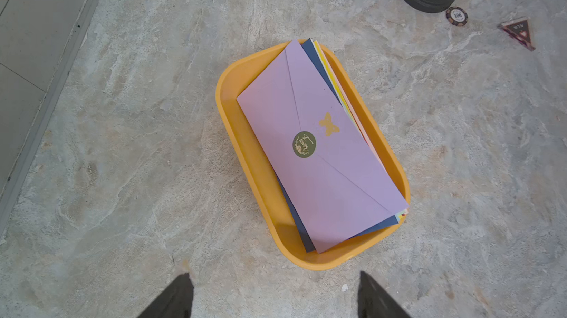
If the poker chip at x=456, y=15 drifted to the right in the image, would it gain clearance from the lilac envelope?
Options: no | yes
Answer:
yes
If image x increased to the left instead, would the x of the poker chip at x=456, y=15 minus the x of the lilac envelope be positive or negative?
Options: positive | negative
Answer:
negative
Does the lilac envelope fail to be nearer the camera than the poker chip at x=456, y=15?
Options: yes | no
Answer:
no
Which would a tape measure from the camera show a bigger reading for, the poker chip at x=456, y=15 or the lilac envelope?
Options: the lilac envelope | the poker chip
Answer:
the poker chip
